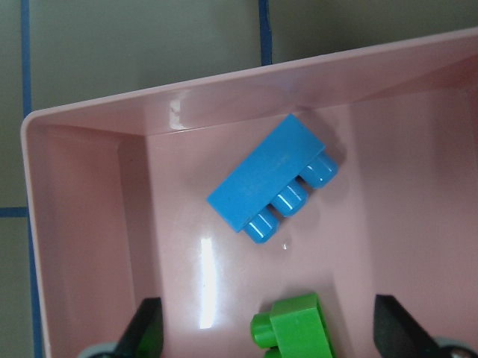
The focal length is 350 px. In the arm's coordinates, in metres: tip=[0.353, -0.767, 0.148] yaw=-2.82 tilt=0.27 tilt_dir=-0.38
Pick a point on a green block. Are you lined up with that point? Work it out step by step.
Green block: pixel (294, 328)
Spot straight below the gripper: (289, 254)
Gap right in the image ≈ 0.005 m
Gap up in the image ≈ -0.052 m
Image right, in the arm's axes = (cos(yaw), sin(yaw)) = (cos(-2.82), sin(-2.82)) = (-0.949, -0.316)
Image up, in the arm's axes = (-sin(yaw), cos(yaw)) = (0.316, -0.949)
Move = gap right * image right + gap up * image up = 0.005 * (-0.949, -0.316) + (-0.052) * (0.316, -0.949) = (-0.021, 0.048) m
Target = tip + move = (0.353, -0.767) + (-0.021, 0.048) = (0.332, -0.719) m
Distance to move = sqrt((-0.021)^2 + 0.048^2) = 0.052 m
Lined up (within 0.02 m)? 0.052 >= 0.02, so no
